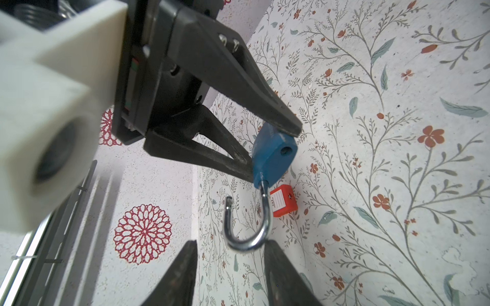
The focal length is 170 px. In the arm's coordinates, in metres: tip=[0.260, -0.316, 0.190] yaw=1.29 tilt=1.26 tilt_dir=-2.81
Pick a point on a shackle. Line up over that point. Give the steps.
Shackle: pixel (246, 242)
Spot straight below the gripper: (381, 241)
Error right in the image: about 0.014 m (measured in the arm's xy plane; from this camera angle, the point appears left of the landing spot)
Error up in the image: about 0.004 m
Image right, in the arm's axes = (cos(yaw), sin(yaw)) = (cos(1.29), sin(1.29)) = (0.277, 0.961)
Image up, in the arm's axes = (-sin(yaw), cos(yaw)) = (-0.961, 0.277)
Move = error right * image right + error up * image up = 0.014 * (0.277, 0.961) + 0.004 * (-0.961, 0.277) = (0.000, 0.015) m
Goal = tip + move = (0.260, -0.316) + (0.000, 0.015) = (0.260, -0.301) m
Length of the move = sqrt(0.000^2 + 0.015^2) = 0.015 m
Lined up before moving (within 0.02 m)? 0.015 < 0.02, so yes
